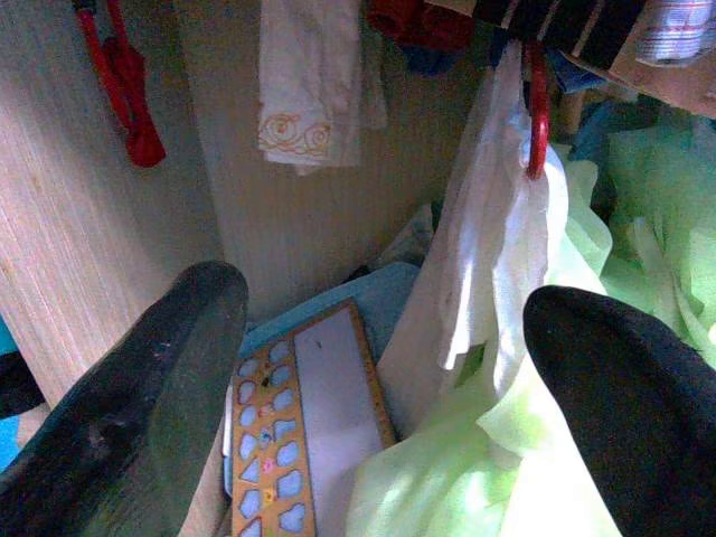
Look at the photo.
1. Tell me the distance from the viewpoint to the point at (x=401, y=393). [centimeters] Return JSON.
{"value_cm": 49}
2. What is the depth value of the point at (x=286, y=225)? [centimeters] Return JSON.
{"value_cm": 63}
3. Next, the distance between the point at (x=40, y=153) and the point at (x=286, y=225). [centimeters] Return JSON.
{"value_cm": 36}
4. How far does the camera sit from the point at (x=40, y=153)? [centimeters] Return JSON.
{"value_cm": 27}
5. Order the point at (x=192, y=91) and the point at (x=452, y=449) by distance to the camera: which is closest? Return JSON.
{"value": "point at (x=452, y=449)"}
